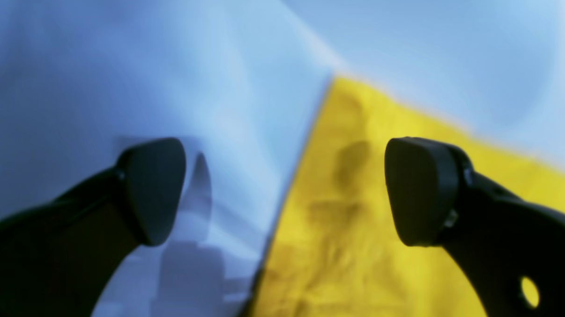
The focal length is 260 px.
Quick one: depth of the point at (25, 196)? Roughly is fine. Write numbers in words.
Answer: one hundred forty millimetres
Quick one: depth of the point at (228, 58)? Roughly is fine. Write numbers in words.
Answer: one hundred thirty-seven millimetres
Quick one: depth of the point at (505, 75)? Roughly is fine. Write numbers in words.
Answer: one hundred thirty-two millimetres
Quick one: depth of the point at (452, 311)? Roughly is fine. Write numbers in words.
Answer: one hundred twenty-six millimetres
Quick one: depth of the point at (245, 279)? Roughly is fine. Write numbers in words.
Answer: one hundred thirty-two millimetres
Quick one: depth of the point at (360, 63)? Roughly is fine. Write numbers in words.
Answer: one hundred thirty-five millimetres
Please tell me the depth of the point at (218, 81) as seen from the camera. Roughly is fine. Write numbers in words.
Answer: one hundred thirty-seven millimetres
